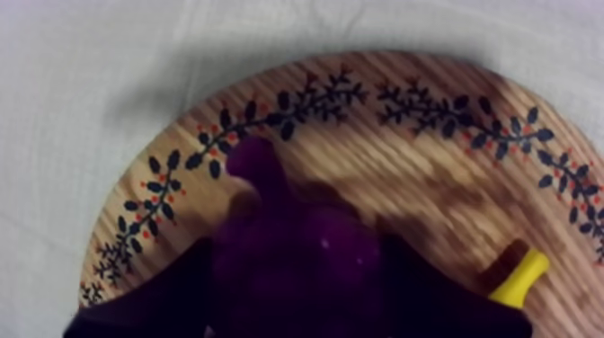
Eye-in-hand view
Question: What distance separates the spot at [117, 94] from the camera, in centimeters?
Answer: Roughly 14.9 centimeters.

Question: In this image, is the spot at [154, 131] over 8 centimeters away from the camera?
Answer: Yes.

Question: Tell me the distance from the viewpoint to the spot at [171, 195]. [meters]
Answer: Roughly 0.138 meters.

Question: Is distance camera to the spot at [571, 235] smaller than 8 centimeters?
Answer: No.

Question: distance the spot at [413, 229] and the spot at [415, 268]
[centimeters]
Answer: Roughly 3.9 centimeters.

